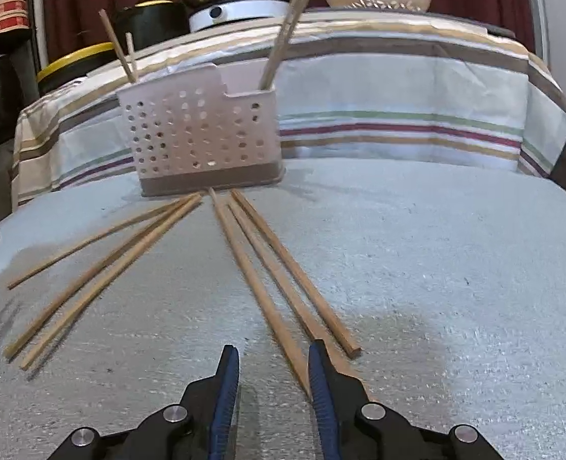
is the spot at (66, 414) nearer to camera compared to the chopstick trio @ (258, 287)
yes
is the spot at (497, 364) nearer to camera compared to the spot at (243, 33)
yes
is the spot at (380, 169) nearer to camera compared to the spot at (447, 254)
no
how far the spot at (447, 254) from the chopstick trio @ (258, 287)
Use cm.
13.1 centimetres
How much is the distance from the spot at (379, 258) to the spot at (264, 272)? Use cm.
7.5 centimetres
